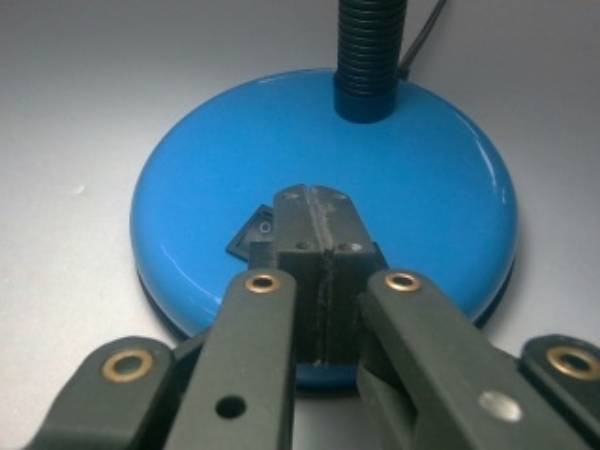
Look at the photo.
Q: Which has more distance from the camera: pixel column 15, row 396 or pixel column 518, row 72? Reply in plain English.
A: Between pixel column 518, row 72 and pixel column 15, row 396, the object deeper in the scene is pixel column 518, row 72.
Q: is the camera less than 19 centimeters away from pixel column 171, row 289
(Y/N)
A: Y
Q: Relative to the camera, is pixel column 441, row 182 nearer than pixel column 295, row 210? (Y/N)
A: N
